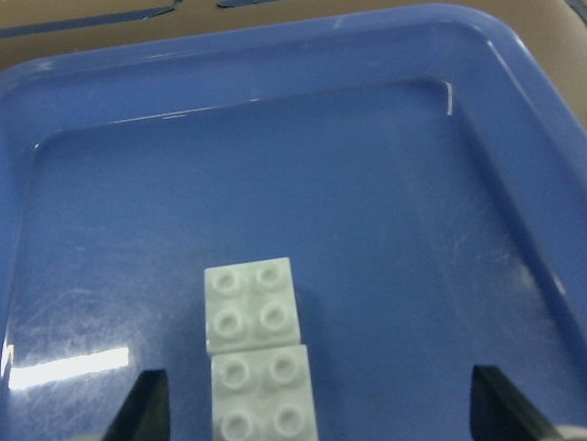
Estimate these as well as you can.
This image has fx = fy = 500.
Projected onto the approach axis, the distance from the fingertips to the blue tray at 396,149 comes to 8.9 cm.
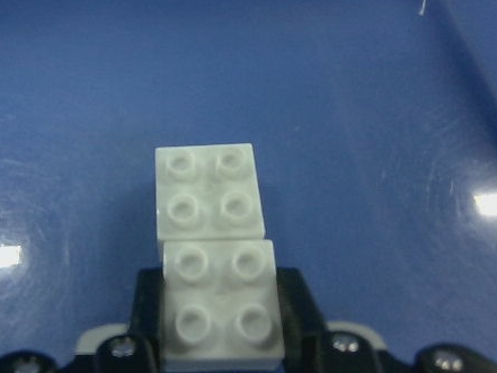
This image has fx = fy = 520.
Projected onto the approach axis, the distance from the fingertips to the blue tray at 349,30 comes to 7.9 cm.
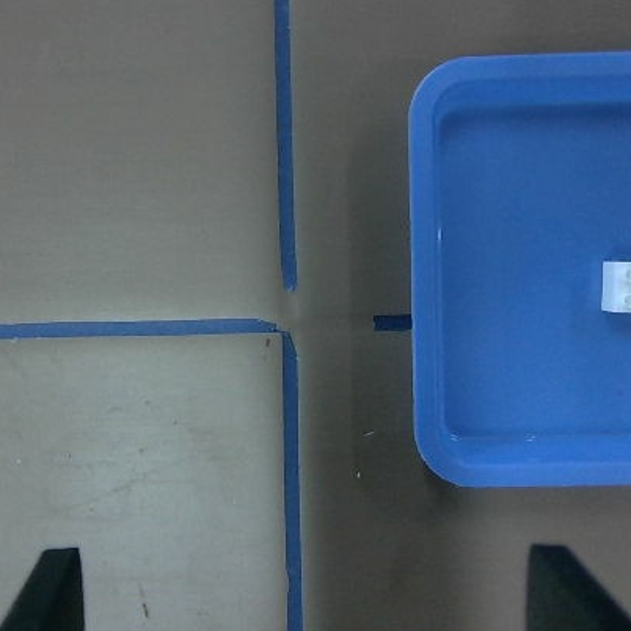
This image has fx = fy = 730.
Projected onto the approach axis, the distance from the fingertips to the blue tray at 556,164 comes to 32.8 cm.
